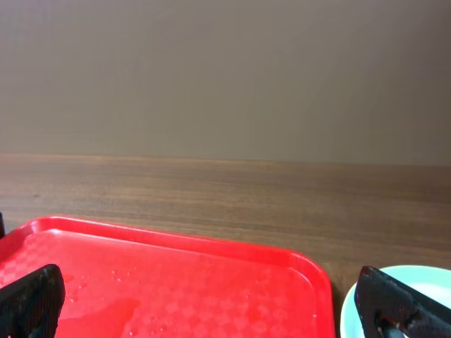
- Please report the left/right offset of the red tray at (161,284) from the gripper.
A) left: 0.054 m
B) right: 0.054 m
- A
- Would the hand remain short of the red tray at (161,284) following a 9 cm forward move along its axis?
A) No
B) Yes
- B
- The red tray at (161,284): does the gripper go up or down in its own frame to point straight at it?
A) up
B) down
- B
